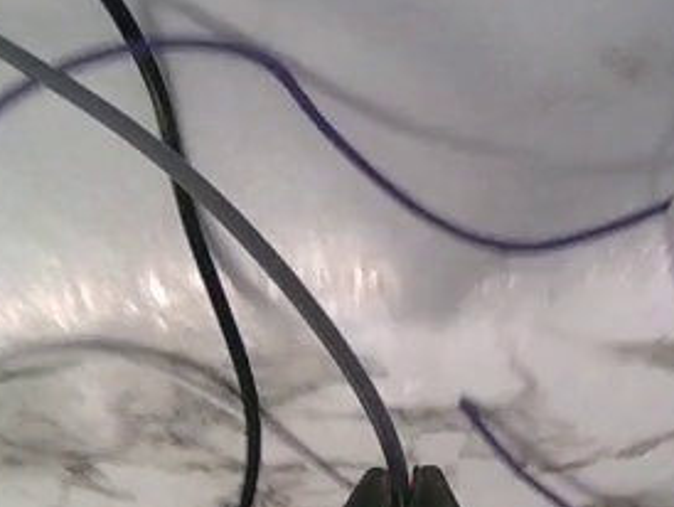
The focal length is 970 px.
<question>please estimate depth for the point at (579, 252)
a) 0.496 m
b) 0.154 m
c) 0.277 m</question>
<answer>b</answer>
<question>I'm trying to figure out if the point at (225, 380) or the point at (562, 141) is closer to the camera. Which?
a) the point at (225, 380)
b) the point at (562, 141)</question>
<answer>b</answer>
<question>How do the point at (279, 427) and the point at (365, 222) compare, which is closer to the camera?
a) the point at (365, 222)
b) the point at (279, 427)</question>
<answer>a</answer>
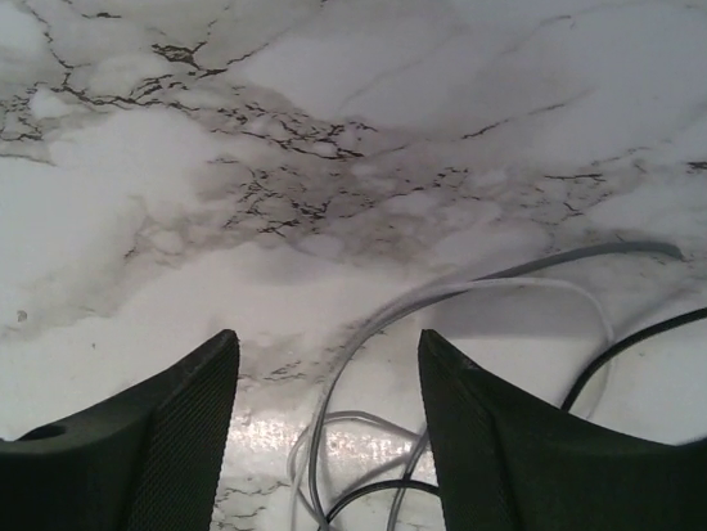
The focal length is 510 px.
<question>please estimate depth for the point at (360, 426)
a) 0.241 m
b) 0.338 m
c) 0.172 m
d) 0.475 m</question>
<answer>c</answer>
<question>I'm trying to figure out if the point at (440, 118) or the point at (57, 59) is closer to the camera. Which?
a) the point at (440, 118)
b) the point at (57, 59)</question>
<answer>a</answer>
